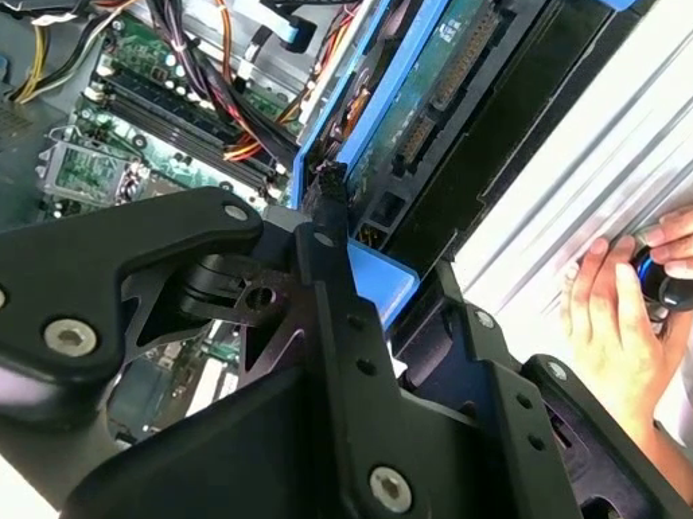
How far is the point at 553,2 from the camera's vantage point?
11.4 centimetres

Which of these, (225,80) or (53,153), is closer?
(225,80)

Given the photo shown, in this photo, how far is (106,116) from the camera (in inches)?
15.92

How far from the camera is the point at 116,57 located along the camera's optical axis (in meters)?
0.39

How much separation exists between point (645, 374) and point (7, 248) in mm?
494

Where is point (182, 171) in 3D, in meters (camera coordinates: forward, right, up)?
(0.427, -0.132, 0.071)

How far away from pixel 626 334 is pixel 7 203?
1.610 ft

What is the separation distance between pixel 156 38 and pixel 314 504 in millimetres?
392

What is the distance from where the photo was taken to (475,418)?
9.5 cm

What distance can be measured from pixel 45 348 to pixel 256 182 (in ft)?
1.21

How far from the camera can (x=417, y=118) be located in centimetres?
12.9

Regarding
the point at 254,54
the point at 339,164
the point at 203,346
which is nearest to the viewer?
the point at 339,164

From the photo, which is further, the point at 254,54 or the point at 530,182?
the point at 530,182

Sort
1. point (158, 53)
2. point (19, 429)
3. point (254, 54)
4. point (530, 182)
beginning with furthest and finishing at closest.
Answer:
point (530, 182) > point (158, 53) > point (254, 54) > point (19, 429)

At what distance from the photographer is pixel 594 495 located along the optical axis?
10.0 cm

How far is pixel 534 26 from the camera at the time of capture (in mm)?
116

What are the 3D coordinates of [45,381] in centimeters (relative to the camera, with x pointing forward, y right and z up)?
(6.0, -3.5, -1.4)

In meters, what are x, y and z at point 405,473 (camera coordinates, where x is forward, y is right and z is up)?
(0.067, 0.007, -0.027)

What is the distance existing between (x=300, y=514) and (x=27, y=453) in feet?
0.11

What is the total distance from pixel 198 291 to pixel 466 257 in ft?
1.30

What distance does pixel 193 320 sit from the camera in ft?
0.35

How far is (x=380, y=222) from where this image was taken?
5.44 inches

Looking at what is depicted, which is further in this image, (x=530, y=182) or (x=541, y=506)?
(x=530, y=182)
